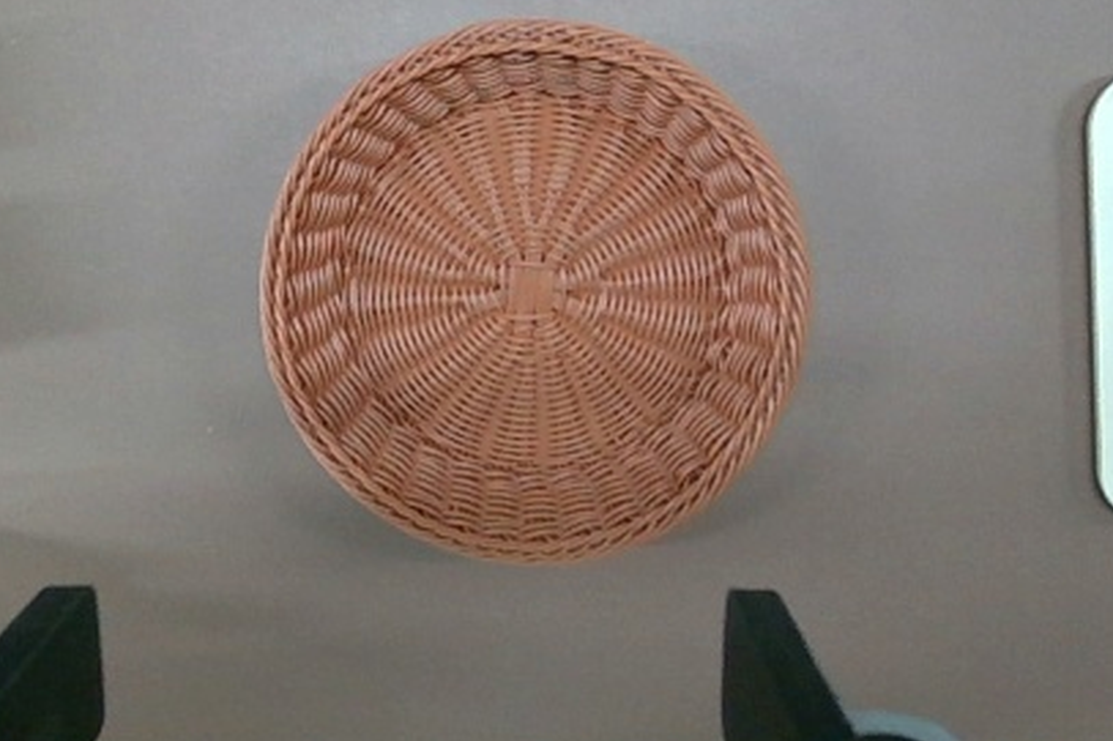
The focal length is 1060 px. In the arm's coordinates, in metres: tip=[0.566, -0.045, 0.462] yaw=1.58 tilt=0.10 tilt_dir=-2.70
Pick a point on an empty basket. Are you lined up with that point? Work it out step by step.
Empty basket: at (534, 285)
Going straight down, the gripper lands at: (507, 296)
Offset right in the image ≈ 0.016 m
Offset up in the image ≈ 0.006 m
Image right, in the arm's axes = (cos(yaw), sin(yaw)) = (cos(1.58), sin(1.58)) = (-0.009, 1.000)
Image up, in the arm's axes = (-sin(yaw), cos(yaw)) = (-1.000, -0.009)
Move = offset right × image right + offset up × image up = 0.016 × (-0.009, 1.000) + 0.006 × (-1.000, -0.009) = (-0.006, 0.016) m
New position = tip + move = (0.566, -0.045) + (-0.006, 0.016) = (0.560, -0.029) m
Distance to move = √((-0.006)² + 0.016²) = 0.017 m
Lined up (within 0.02 m)? 0.017 < 0.02, so yes
